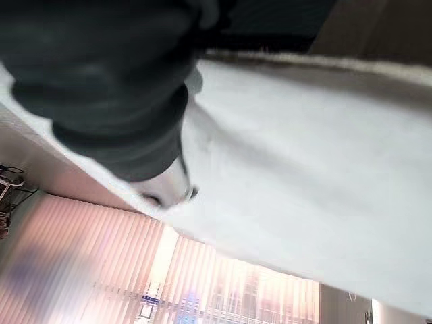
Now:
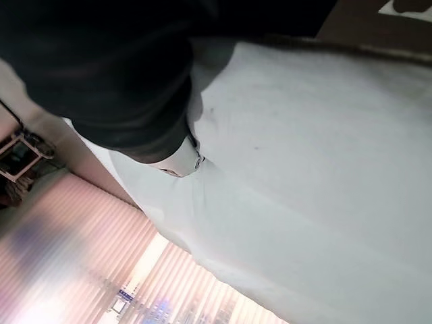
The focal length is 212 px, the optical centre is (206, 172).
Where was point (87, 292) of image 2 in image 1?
[110, 309]
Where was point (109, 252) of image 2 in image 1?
[119, 263]
